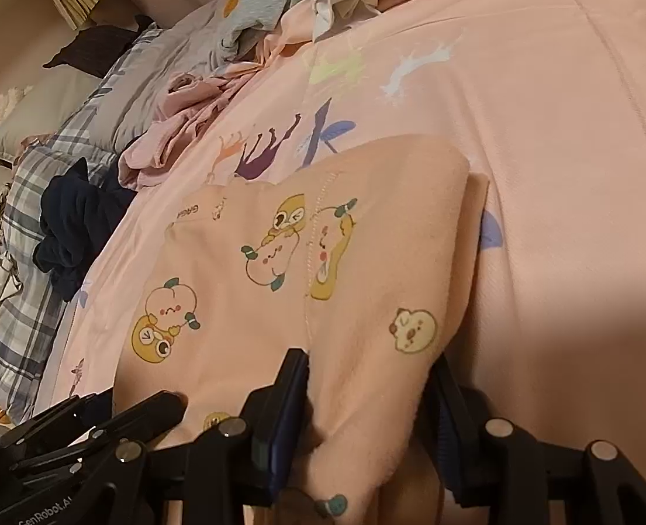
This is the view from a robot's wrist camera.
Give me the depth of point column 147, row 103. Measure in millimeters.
697 mm

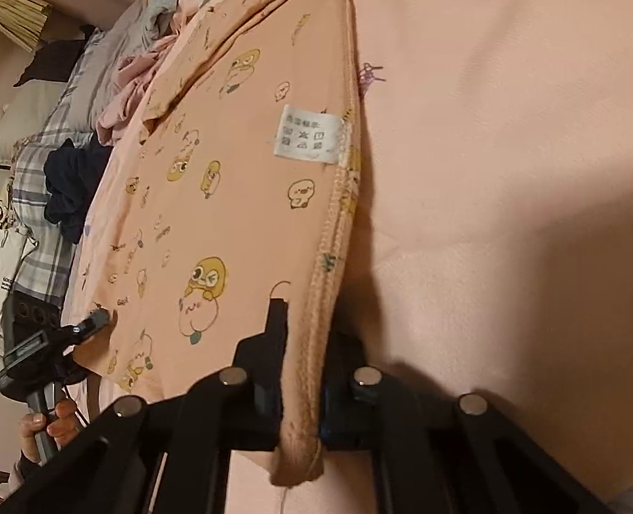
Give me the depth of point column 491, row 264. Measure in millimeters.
80 mm

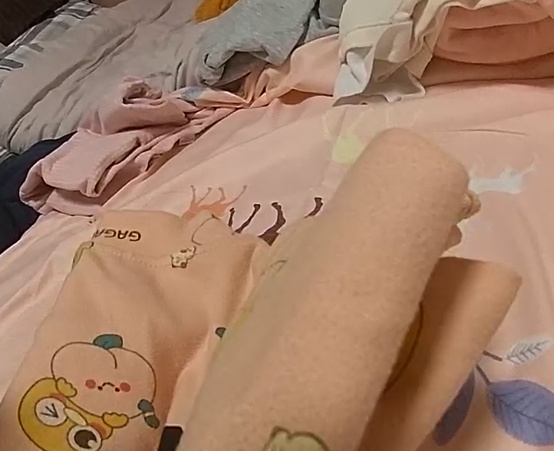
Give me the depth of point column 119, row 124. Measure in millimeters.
520 mm

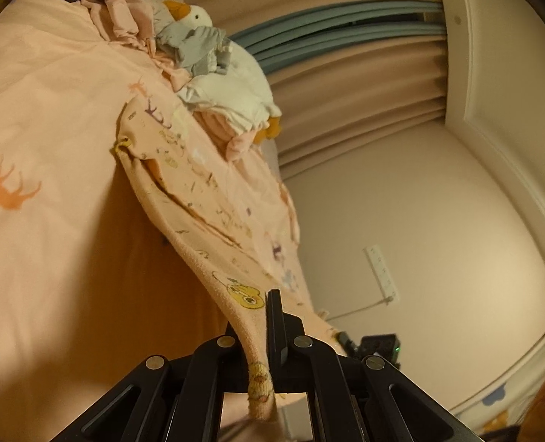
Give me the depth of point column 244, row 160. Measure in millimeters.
798 mm

